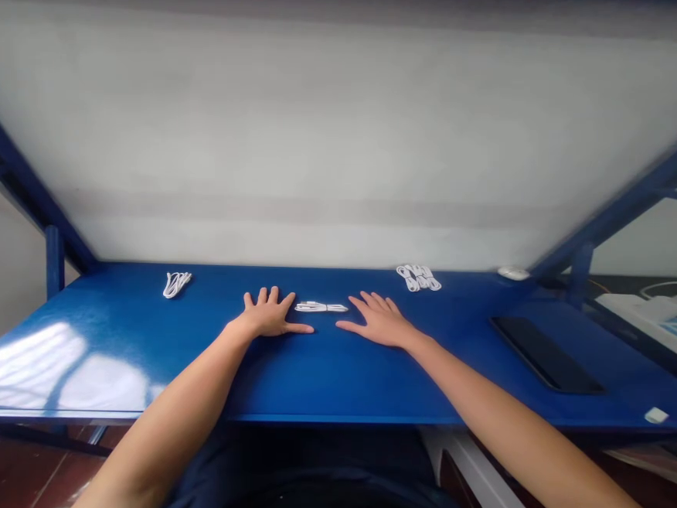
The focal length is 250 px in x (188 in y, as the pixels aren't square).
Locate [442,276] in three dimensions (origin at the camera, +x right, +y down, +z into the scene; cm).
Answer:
(26.2, 7.8, 72.3)

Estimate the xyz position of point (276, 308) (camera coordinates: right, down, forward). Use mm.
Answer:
(-113, 131, 432)

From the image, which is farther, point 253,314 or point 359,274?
point 359,274

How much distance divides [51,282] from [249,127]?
1.995 feet

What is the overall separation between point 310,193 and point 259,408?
44.7 cm

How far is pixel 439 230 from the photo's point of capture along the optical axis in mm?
620

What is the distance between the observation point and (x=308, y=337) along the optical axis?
42.6 cm

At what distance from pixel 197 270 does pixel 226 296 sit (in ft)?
0.41

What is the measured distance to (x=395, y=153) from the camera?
48.2cm

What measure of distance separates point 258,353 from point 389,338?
22.2cm

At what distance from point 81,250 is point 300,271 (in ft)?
1.71

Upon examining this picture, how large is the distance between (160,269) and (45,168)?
327mm

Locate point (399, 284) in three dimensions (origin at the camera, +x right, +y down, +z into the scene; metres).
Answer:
(0.137, 0.095, 0.630)

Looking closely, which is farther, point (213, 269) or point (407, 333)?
point (213, 269)

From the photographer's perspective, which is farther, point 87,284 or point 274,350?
point 87,284

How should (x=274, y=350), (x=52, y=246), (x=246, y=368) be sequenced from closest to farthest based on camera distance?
(x=246, y=368), (x=274, y=350), (x=52, y=246)

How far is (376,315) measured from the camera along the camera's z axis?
488 millimetres

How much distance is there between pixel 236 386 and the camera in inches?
12.23

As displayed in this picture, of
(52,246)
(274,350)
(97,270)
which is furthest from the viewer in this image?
(97,270)

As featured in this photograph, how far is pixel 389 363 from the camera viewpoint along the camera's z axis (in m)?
0.41

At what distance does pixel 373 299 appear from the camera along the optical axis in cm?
54.1

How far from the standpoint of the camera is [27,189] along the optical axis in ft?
1.21

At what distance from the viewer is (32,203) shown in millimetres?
385
